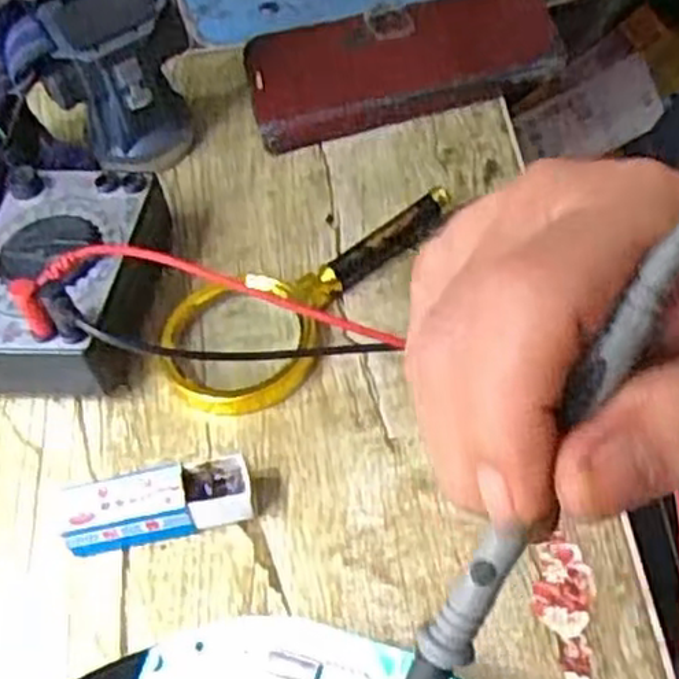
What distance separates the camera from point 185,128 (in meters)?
0.50

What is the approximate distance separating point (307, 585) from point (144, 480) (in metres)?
0.07

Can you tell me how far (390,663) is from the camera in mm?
271

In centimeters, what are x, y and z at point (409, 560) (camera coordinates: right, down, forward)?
(2.6, 8.3, 34.5)

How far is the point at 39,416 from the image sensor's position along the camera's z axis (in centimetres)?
41.3

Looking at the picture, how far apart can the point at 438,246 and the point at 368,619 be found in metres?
0.15

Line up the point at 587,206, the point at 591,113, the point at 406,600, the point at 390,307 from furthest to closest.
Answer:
the point at 591,113, the point at 390,307, the point at 406,600, the point at 587,206

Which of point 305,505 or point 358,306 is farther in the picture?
point 358,306

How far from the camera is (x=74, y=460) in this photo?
0.40 meters

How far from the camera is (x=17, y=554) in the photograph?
0.37 meters

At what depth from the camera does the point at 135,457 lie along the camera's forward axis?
0.39 meters

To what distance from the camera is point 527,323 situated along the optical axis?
0.18 meters

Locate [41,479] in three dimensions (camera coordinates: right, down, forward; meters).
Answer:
(-0.123, 0.058, 0.385)

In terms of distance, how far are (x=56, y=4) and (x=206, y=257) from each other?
5.34 inches

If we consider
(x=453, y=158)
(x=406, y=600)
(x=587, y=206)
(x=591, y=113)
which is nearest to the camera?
(x=587, y=206)

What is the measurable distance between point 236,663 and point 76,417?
0.16 meters

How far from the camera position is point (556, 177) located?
0.700ft

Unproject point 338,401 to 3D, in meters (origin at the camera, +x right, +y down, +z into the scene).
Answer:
(-0.001, 0.027, 0.398)

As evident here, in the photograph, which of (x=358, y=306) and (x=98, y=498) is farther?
(x=358, y=306)

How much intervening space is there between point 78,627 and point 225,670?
8.2cm

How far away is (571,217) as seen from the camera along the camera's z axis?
0.649 feet

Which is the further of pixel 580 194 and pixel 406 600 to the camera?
pixel 406 600

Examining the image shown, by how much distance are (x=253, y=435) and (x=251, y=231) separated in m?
0.12
